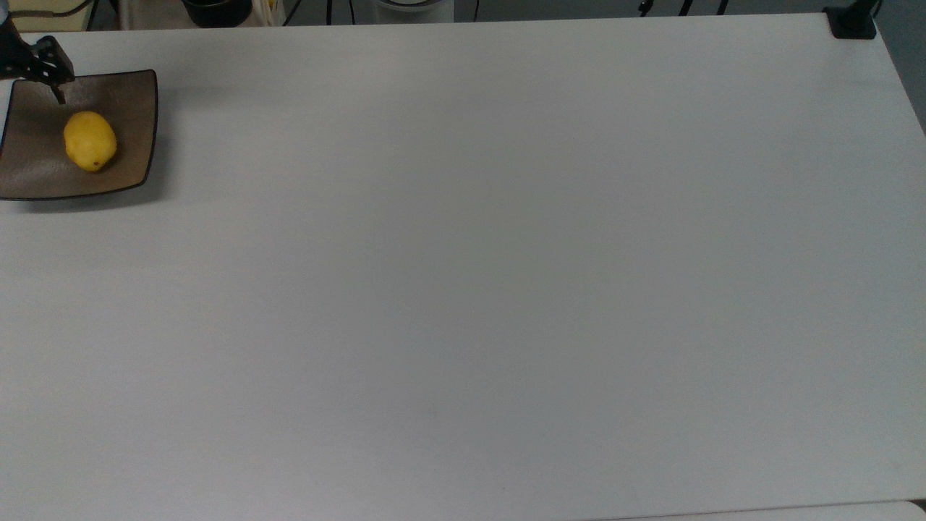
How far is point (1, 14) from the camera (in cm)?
72.0
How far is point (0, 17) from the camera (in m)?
0.720
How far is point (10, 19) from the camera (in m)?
0.754
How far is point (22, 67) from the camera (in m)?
0.805
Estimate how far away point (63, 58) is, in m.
0.832
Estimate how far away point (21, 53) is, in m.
0.788
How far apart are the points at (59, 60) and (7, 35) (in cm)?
6.9
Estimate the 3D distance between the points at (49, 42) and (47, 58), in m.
0.020
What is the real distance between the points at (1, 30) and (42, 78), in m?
0.101
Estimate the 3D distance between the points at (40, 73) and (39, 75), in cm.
0.5
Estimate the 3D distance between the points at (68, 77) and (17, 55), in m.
0.063
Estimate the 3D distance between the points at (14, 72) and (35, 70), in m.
0.029
